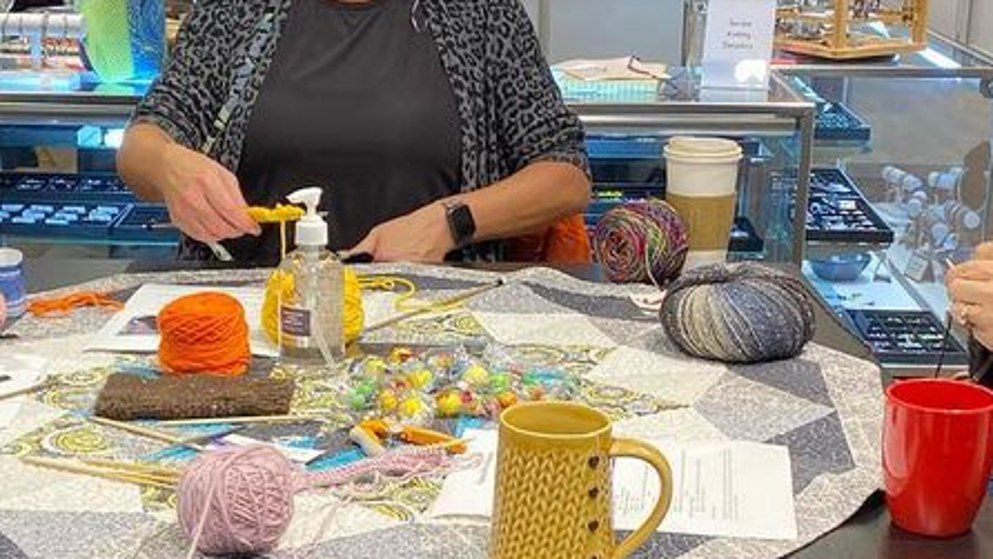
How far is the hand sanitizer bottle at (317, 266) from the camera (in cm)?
183.4
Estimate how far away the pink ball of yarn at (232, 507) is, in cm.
133.7
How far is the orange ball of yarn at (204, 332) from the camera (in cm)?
175.6
